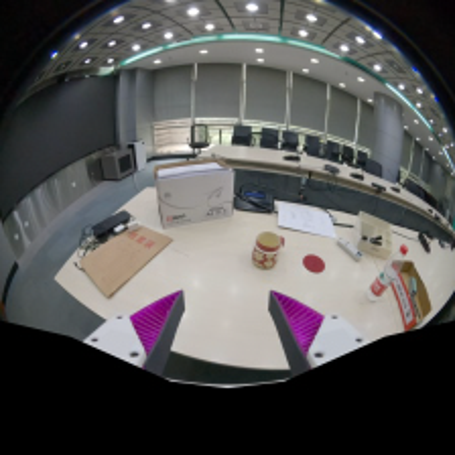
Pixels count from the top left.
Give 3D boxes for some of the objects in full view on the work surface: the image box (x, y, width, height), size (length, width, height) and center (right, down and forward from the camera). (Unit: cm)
patterned mug: [252, 232, 32, 38]; [11.5, 8.0, 9.2]; [13.4, 7.1, 57.0] cm

